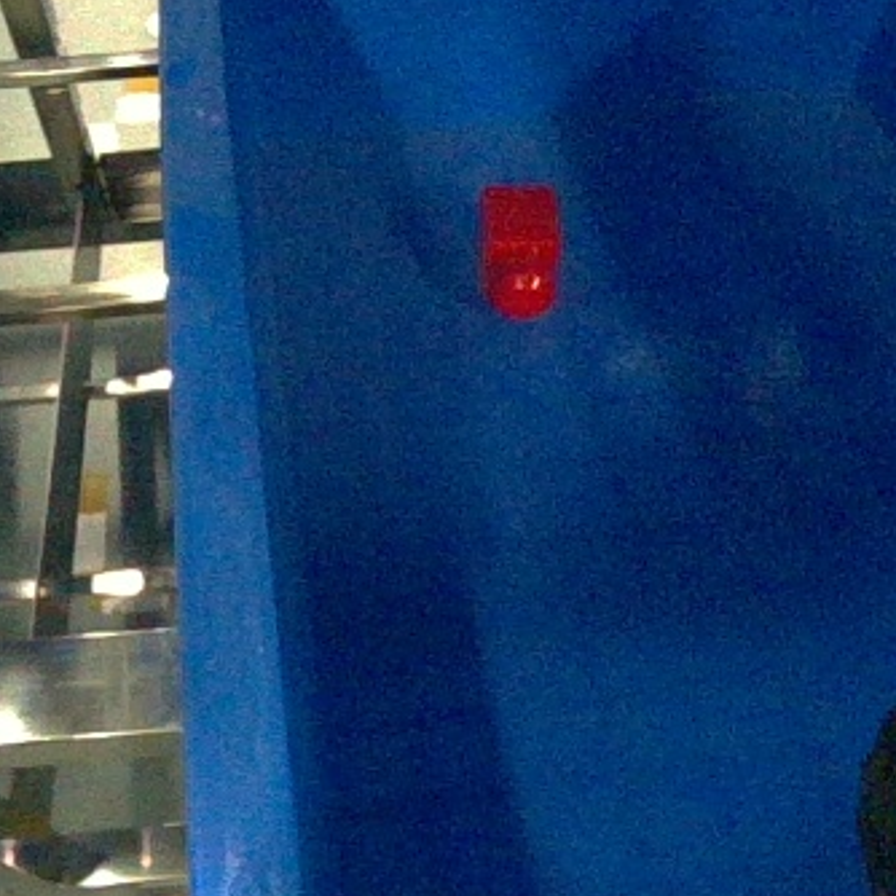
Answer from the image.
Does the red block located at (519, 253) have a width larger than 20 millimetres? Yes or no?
yes

